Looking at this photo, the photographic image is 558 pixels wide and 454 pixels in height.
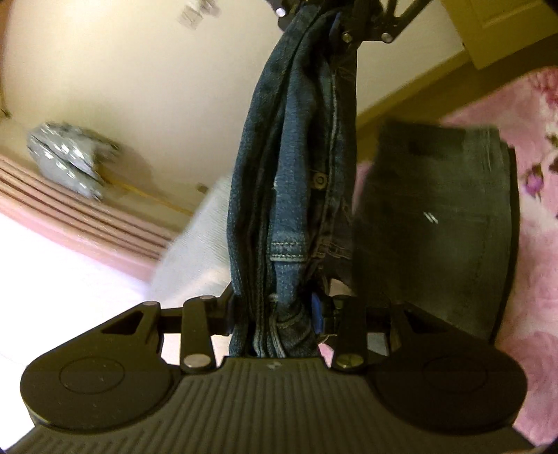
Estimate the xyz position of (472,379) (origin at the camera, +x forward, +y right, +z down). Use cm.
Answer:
(4.5, 5.2, 4.0)

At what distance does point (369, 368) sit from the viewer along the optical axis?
6.1 centimetres

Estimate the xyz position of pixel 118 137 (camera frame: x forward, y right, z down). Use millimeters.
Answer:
(1341, -993, -576)

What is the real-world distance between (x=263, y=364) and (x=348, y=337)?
0.029 metres

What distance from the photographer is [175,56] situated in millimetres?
970

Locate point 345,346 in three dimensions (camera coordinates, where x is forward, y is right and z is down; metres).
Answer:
(0.071, 0.021, 0.035)

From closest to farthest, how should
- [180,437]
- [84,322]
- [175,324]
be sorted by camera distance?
[180,437], [175,324], [84,322]

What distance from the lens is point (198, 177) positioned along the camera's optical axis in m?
1.756

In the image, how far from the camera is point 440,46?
882 millimetres

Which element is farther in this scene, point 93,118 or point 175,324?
point 93,118

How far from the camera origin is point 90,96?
40.64 inches

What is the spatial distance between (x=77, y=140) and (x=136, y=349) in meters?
1.556

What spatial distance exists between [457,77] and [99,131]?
2.102 meters

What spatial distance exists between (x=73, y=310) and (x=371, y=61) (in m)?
2.081

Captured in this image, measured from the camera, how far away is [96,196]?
1.183m

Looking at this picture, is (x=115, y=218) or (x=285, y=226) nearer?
(x=285, y=226)

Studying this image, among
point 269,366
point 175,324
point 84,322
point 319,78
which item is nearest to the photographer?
point 269,366

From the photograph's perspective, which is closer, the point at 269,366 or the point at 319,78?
the point at 269,366

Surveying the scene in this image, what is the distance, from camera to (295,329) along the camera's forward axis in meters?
0.123

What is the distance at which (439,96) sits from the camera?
40.51 inches

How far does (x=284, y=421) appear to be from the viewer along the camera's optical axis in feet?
0.147

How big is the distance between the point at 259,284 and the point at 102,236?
1.469m

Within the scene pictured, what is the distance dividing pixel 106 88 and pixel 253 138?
146.7 centimetres
